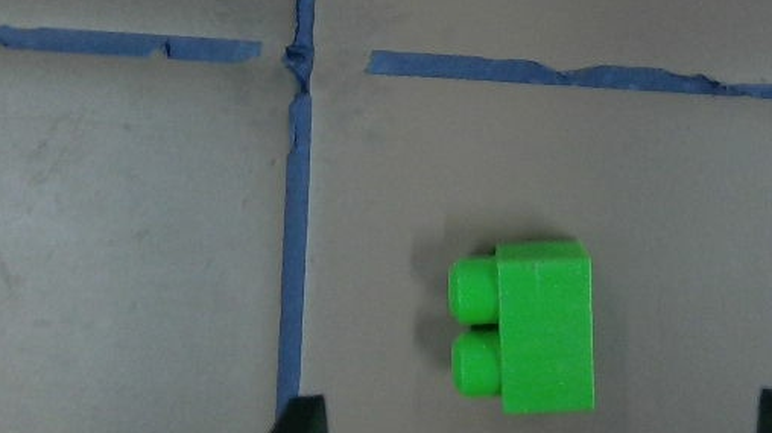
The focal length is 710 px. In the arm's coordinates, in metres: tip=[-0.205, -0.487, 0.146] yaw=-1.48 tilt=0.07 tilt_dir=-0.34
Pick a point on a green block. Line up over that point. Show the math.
Green block: pixel (522, 298)
Going straight down, the gripper lands at: (508, 286)
Error right in the picture ~ 0.006 m
Error up in the picture ~ -0.005 m
Picture right, in the arm's axes = (cos(yaw), sin(yaw)) = (cos(-1.48), sin(-1.48)) = (0.091, -0.996)
Picture up, in the arm's axes = (-sin(yaw), cos(yaw)) = (0.996, 0.091)
Move = error right * picture right + error up * picture up = 0.006 * (0.091, -0.996) + (-0.005) * (0.996, 0.091) = (-0.004, -0.006) m
New position = tip + move = (-0.205, -0.487) + (-0.004, -0.006) = (-0.209, -0.493) m
Length of the move = sqrt((-0.004)**2 + (-0.006)**2) = 0.007 m
Lined up before the move (within 0.02 m)? 0.007 < 0.02, so yes
